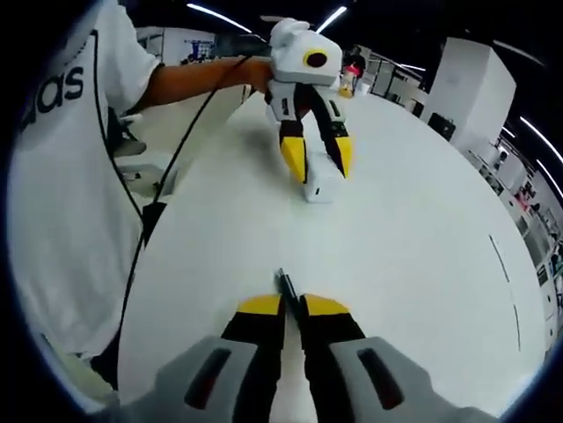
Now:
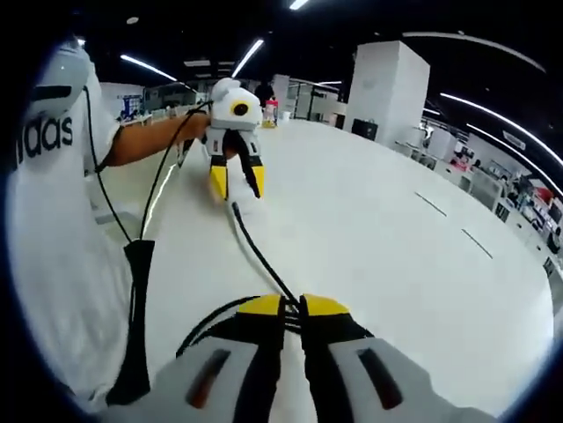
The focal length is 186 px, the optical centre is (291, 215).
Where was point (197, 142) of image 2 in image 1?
[258, 96]
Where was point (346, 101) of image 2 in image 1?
[427, 91]
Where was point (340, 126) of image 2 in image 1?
[418, 115]
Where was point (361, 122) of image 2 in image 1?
[440, 118]
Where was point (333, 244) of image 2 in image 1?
[390, 313]
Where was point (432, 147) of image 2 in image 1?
[502, 171]
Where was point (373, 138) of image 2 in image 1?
[448, 139]
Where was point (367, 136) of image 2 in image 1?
[443, 134]
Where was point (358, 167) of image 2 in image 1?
[439, 177]
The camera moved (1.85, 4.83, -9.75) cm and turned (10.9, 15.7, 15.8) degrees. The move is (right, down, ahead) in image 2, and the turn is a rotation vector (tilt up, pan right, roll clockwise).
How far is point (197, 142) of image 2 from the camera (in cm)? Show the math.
In image 1: (258, 96)
Lens distortion: too large to triangulate
Estimated depth: about 58.8 cm
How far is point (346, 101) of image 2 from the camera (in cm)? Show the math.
In image 1: (427, 91)
Lens distortion: too large to triangulate
Estimated depth: about 322.0 cm
